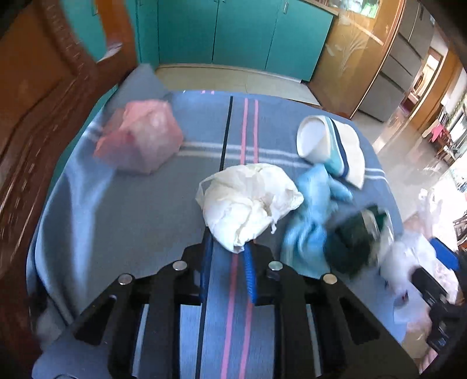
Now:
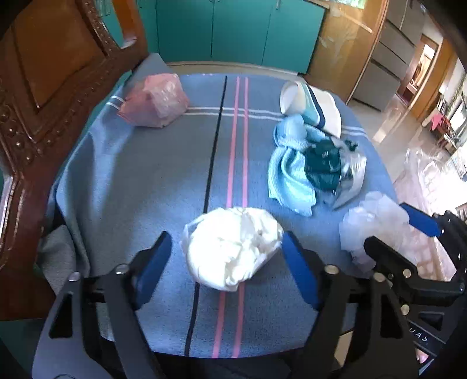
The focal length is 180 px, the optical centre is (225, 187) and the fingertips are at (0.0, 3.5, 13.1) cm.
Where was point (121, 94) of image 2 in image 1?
[101, 120]
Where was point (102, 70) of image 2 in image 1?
[71, 96]
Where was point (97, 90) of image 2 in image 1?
[62, 128]
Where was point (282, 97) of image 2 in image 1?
[300, 133]
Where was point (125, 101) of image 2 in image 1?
[104, 135]
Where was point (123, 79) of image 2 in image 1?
[101, 101]
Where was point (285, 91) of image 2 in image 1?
[305, 126]
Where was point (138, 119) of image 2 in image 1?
[119, 161]
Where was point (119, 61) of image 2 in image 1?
[93, 82]
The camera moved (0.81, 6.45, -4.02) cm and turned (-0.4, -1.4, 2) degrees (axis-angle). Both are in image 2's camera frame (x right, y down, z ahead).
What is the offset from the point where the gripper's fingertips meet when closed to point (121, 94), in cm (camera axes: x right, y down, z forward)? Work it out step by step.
Match in image 1: (101, 120)
Lens distortion: too large to triangulate
Estimated depth ≈ 20.8 cm
Right of the camera ≈ -15.4 cm
Down from the camera ≈ -13.8 cm
From the fingertips = (right, down, depth) - fingertips = (-15.4, -13.8, 20.8) - (0.0, 3.5, 13.1) = (-15.4, -17.3, 7.7) cm
Between the fingers? no
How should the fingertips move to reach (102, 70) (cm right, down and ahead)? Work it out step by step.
Match in image 1: (71, 96)
Lens distortion: too large to triangulate
Estimated depth ≈ 14.2 cm
Right of the camera ≈ -14.8 cm
Down from the camera ≈ -14.2 cm
From the fingertips = (right, down, depth) - fingertips = (-14.8, -14.2, 14.2) - (0.0, 3.5, 13.1) = (-14.8, -17.7, 1.1) cm
Between the fingers? no
